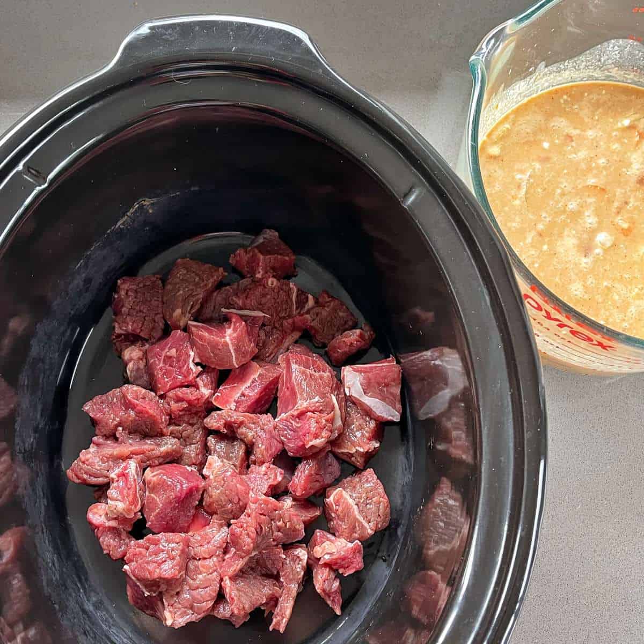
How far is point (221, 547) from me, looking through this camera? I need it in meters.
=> I'd say 0.472m.
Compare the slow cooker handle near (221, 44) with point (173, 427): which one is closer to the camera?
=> It looks like the slow cooker handle near (221, 44) is nearer.
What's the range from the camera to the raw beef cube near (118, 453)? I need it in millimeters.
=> Around 487mm.
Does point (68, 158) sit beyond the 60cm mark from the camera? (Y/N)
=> N
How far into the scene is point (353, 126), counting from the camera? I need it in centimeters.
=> It's roughly 43.3cm from the lens.
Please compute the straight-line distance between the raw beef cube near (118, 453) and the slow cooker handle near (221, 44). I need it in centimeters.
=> About 21.5cm, straight-line.
